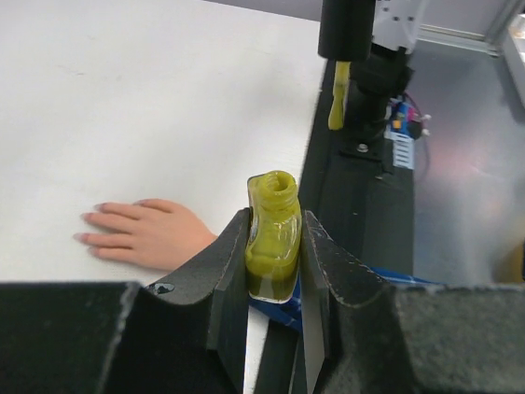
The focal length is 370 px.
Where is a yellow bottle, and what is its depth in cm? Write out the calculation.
Pixel: (274, 237)
Edges: (271, 301), (275, 171)
Apparent size = √((275 - 271)² + (301 - 171)²) = 130 px
Real size ≈ 4.5 cm
Depth = focal length × real size / apparent size = 370 × 4.5 / 130 = 12.8 cm
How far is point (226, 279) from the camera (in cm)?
8.3
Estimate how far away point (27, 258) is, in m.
0.440
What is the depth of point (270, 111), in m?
0.609
